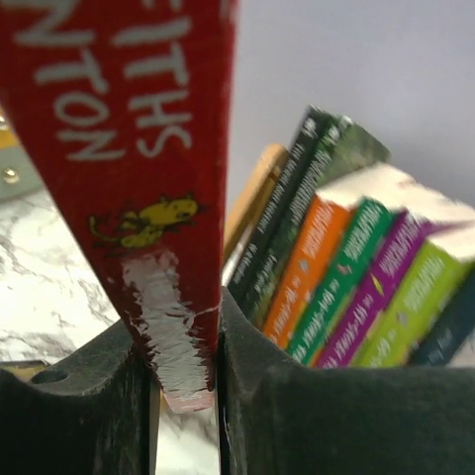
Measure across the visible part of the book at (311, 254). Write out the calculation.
True size: about 15.7 cm
Opposite edges: (267, 314), (381, 163)
Apparent size = sqrt((381 - 267)^2 + (314 - 163)^2) = 189 px
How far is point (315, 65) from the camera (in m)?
0.432
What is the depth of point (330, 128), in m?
0.279
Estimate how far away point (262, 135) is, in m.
0.512
